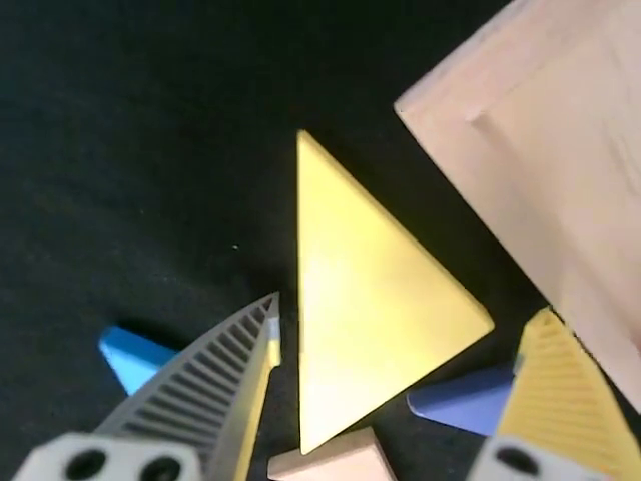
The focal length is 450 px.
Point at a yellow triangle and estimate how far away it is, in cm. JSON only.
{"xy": [361, 291], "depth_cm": 10.8}
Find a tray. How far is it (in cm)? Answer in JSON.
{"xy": [451, 84], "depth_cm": 8.6}
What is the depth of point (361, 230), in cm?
10.0
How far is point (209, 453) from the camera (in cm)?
7.7
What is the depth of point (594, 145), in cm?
9.5
